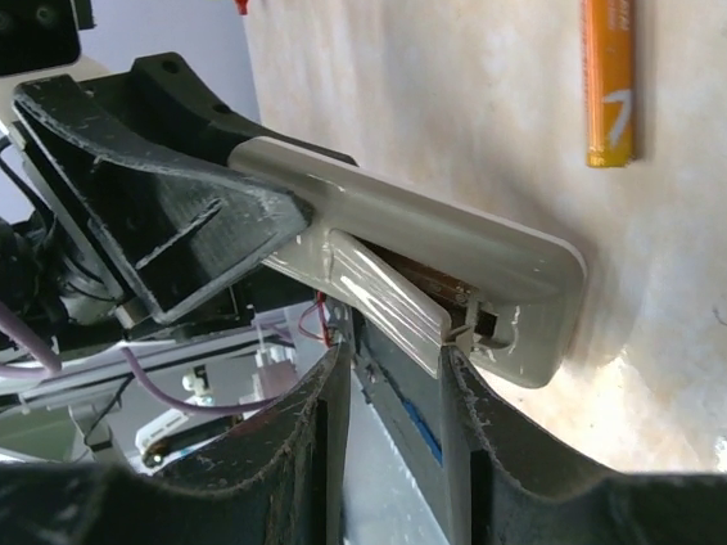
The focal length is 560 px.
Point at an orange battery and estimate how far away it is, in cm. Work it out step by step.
Position in the image: (605, 16)
Opposite edges: (583, 67), (632, 67)
Size in the image = 632 - 583 = 49 px
Physical size ≈ 1.0 cm
Distance from the camera = focal length · physical size / size in the image = 560 · 1.0 / 49 = 11.4 cm
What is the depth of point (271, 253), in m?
0.198
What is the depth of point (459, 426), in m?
0.096
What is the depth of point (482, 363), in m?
0.171
